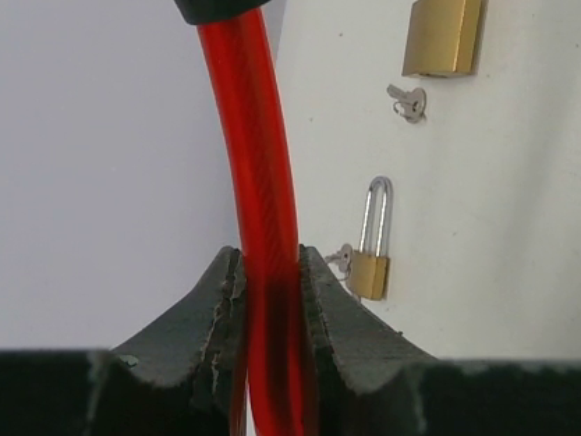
The photo places the point at [390, 16] at a depth of 34 cm.
Measured from the camera, the point at [297, 145] is 48 cm away.
Between the point at [169, 70] and the point at [346, 95], the lens is nearest to the point at [346, 95].
Along the camera's viewing axis, the point at [123, 100] is 54 cm out.
Along the camera's viewing axis, the point at [318, 201] is 43 cm out.
The camera is separated from the point at [29, 0] by 49 cm.
A straight line from the point at [390, 16] to the point at [346, 95] would be 7 cm long.
